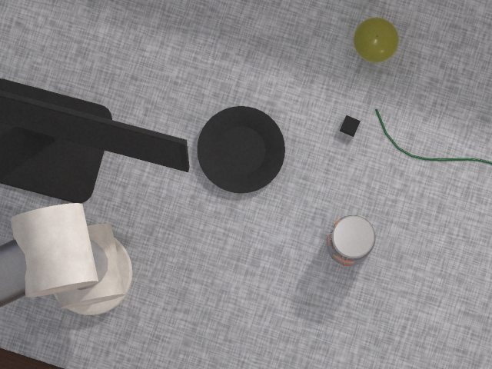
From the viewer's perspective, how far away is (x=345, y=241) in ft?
11.947

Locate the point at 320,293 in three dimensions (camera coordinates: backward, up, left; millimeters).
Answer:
(-3763, -180, -124)

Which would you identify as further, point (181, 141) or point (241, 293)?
point (241, 293)

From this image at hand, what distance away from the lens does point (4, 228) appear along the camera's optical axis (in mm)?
3770

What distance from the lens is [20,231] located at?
3254 mm

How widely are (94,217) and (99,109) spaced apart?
18.1 cm

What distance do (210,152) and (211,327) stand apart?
0.291 m

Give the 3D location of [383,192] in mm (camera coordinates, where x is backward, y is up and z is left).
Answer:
(-3784, -13, -229)

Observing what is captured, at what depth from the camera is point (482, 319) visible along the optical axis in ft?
12.339

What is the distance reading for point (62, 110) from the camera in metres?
3.319

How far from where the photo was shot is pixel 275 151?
377.8 centimetres

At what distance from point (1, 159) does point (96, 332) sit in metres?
0.328

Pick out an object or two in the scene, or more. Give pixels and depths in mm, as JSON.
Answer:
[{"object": "block", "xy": [350, 125], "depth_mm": 3771}, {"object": "jar", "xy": [350, 241], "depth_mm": 3642}]

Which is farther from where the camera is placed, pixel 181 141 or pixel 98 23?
pixel 98 23

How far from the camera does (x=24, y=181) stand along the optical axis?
3.770 meters

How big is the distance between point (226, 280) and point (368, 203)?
27.0cm

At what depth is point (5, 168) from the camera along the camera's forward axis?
3.772m

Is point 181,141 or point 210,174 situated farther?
point 210,174
